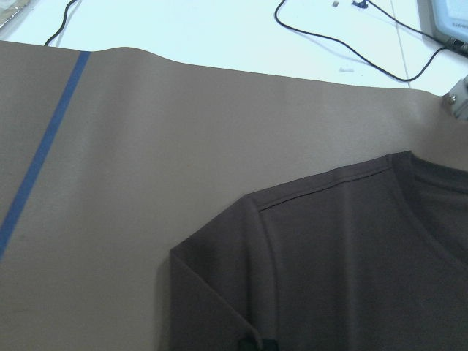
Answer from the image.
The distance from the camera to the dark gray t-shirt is 26 centimetres.
